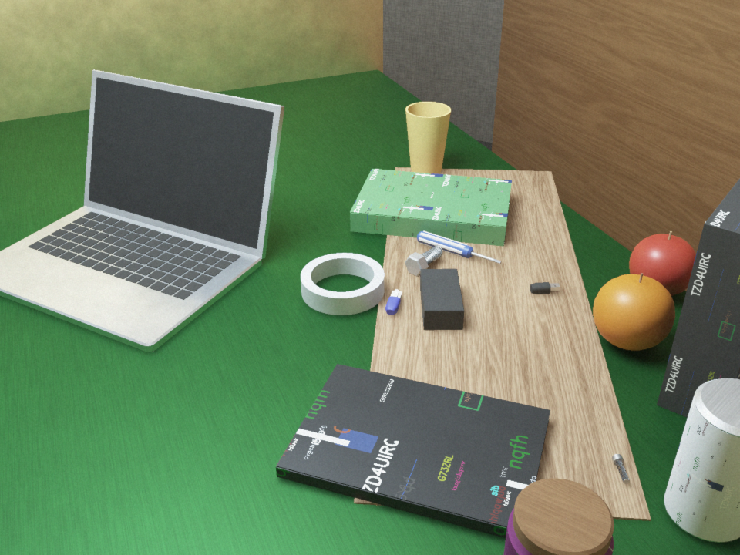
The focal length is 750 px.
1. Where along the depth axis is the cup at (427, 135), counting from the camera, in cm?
approximately 114.1 cm
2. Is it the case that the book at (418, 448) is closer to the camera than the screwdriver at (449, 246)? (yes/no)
yes
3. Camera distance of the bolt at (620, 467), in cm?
approximately 66.3 cm
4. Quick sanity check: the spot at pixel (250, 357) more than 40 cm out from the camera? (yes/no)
yes
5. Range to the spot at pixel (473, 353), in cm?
approximately 81.1 cm
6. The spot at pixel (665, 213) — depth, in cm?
approximately 137.2 cm
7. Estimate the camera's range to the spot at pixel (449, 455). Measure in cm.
approximately 67.0 cm
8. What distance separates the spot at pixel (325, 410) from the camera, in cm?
approximately 71.9 cm
